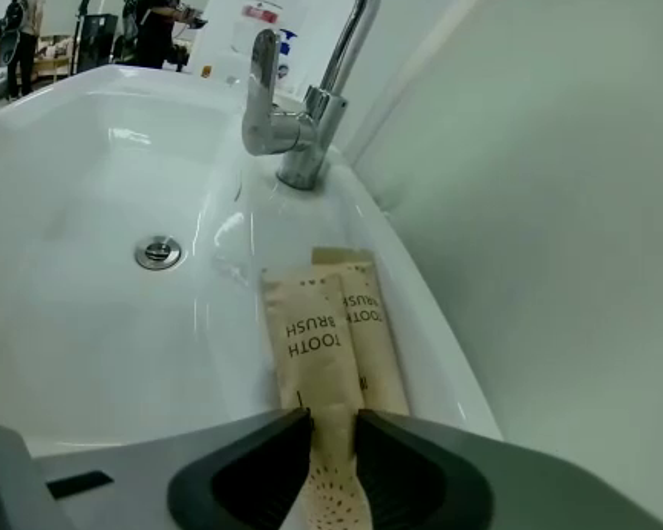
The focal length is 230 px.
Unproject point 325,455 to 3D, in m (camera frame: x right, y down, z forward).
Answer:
(-0.003, 0.090, 0.087)

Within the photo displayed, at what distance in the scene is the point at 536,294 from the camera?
200 mm

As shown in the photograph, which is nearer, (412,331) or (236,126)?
(412,331)

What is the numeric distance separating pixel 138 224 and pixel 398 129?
1.604 ft

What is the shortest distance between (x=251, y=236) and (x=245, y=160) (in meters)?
0.154

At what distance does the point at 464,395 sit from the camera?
11.5 centimetres

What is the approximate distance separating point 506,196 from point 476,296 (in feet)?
0.428

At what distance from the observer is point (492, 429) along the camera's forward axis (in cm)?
10.3

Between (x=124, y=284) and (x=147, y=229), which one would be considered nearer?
(x=124, y=284)

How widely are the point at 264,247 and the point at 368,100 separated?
1.452 ft

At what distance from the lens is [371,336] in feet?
0.434

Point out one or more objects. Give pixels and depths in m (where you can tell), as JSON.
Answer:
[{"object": "faucet", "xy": [323, 112], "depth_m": 0.212}, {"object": "sink bench", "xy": [435, 356], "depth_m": 0.131}, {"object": "toothbrush packet", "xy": [303, 343]}]

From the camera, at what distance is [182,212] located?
351mm

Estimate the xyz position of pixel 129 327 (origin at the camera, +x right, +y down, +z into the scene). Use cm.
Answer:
(-22.3, 6.0, 20.0)

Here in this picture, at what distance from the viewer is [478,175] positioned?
280 millimetres

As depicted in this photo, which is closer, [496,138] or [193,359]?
[193,359]

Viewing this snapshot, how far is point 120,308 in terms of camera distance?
210mm

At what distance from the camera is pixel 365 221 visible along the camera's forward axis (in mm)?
212
